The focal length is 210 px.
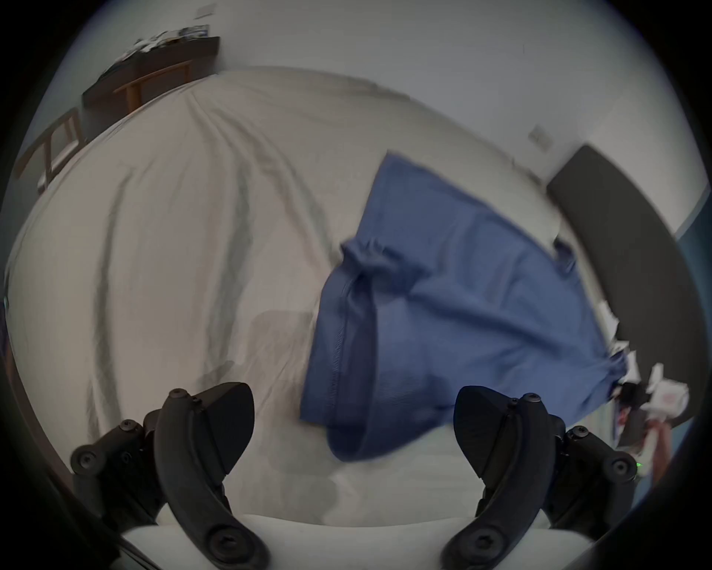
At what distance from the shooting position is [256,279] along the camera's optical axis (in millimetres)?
137

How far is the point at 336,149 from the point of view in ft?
0.813

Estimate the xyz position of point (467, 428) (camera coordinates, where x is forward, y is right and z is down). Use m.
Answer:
(0.072, 0.050, 0.063)

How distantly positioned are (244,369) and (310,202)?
15.2 centimetres

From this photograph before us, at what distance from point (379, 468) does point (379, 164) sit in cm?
32.3

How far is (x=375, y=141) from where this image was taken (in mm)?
295

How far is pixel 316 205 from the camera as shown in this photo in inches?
7.31

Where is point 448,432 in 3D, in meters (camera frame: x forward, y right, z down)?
(0.125, 0.070, 0.110)

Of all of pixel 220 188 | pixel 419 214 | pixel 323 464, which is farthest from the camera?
pixel 419 214

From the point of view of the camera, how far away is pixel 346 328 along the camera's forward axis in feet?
0.465

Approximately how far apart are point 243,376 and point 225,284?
0.064m

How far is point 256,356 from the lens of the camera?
11.5cm

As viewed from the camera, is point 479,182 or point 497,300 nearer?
point 497,300

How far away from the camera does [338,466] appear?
0.099 metres

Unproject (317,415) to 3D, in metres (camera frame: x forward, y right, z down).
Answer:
(0.110, -0.023, 0.077)

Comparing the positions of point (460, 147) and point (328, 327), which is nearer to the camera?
point (328, 327)

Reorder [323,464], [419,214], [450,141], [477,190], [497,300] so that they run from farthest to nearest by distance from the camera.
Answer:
[450,141]
[477,190]
[419,214]
[497,300]
[323,464]

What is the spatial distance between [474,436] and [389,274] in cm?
12.6

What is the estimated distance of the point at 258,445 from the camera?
91mm

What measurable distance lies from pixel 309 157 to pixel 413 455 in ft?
1.019

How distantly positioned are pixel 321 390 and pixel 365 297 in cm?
7.3

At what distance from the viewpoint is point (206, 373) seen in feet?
0.328
